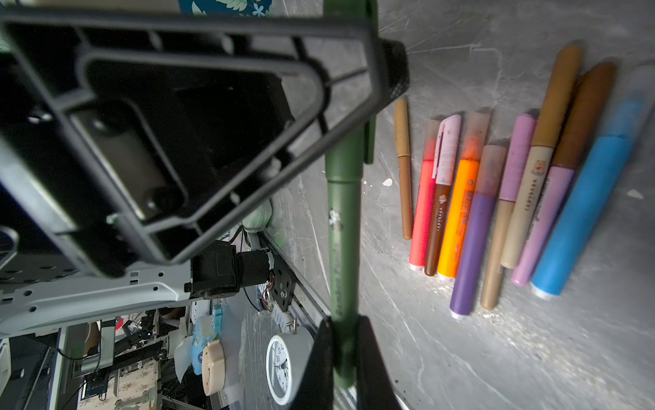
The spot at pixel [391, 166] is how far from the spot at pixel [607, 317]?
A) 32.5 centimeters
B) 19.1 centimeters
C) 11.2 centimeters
B)
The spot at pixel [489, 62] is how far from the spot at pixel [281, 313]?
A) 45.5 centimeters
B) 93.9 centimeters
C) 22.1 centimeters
A)
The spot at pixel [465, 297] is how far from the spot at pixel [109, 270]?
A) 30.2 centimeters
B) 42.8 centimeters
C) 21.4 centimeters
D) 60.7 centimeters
C)
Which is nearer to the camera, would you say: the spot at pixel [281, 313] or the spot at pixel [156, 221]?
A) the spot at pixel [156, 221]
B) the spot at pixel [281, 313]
A)
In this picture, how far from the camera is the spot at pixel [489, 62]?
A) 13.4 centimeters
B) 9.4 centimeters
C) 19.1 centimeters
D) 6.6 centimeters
C)
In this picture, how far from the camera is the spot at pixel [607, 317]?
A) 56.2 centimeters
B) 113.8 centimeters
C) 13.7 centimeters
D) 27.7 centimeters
C)
